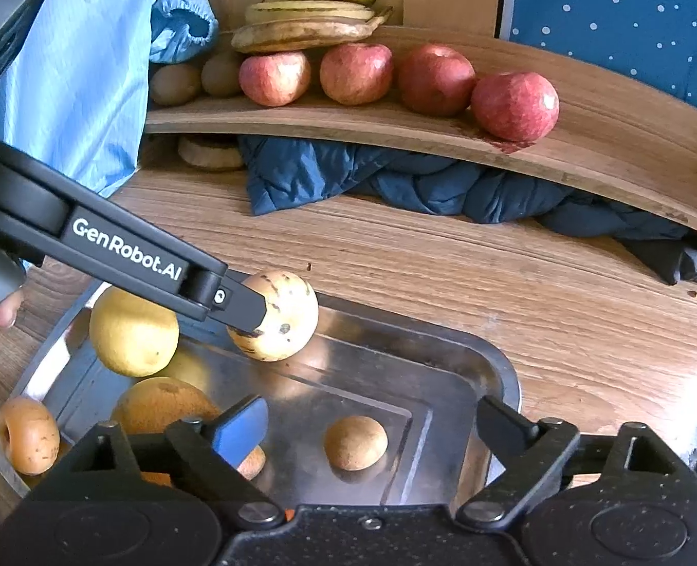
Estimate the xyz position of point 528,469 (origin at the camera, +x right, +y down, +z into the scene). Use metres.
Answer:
(0.036, 0.037, 0.064)

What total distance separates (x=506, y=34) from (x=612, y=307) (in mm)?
256

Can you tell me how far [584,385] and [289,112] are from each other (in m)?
0.31

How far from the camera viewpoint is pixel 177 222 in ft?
1.03

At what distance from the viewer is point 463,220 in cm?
30.0

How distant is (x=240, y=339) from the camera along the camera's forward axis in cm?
18.9

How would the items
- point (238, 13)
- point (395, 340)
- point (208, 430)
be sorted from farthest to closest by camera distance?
point (238, 13) → point (395, 340) → point (208, 430)

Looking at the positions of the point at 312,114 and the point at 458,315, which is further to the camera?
the point at 312,114

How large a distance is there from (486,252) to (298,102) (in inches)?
8.36

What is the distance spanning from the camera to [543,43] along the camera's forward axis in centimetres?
26.2

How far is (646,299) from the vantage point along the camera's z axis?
233 millimetres

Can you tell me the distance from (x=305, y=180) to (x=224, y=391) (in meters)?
0.19

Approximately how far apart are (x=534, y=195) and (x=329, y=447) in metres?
0.23

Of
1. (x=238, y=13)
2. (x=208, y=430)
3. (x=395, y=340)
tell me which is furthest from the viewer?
(x=238, y=13)

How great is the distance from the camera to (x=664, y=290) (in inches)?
9.36

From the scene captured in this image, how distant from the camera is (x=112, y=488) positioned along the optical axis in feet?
0.18

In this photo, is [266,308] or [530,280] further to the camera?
[530,280]

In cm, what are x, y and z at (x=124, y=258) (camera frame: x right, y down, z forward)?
(-6.8, -0.8, 10.2)

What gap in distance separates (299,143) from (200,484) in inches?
11.20

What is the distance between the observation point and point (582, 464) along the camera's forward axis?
0.07 meters

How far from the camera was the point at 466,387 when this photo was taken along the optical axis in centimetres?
19.5

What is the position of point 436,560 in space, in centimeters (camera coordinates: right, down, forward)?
(1.2, 3.9, 4.2)

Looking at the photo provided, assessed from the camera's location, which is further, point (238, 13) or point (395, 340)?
point (238, 13)
